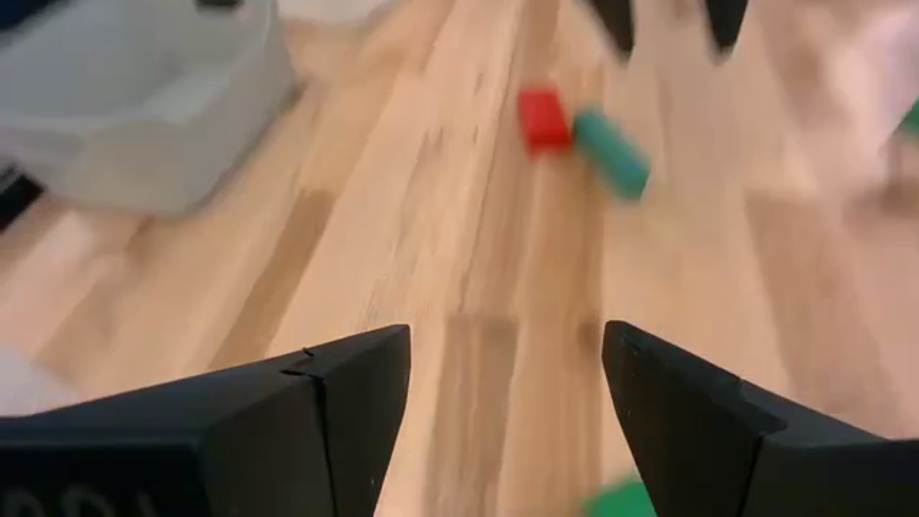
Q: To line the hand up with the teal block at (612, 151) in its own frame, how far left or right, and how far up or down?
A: The sideways and vertical offset from the gripper's axis to the teal block at (612, 151) is 84 mm right and 21 mm up.
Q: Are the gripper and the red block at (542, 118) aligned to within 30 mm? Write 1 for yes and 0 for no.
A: 0
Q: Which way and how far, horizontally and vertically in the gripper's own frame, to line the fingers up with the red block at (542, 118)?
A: Aligning the claw with the red block at (542, 118) in the end effector's frame takes 45 mm right and 39 mm up.
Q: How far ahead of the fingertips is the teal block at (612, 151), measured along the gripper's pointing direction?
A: 209 mm along the approach axis.
